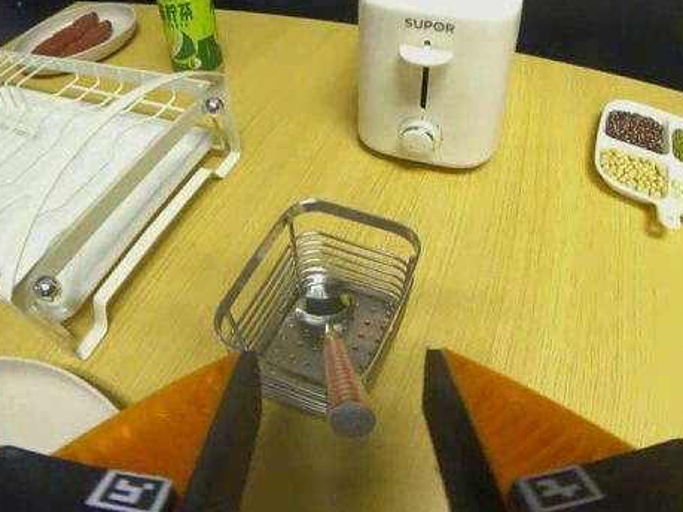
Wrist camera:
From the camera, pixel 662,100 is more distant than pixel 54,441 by 8.8 inches.
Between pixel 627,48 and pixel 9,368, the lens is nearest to pixel 9,368.
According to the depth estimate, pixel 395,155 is 16.1 inches from the camera.
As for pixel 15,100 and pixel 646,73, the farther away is pixel 646,73.
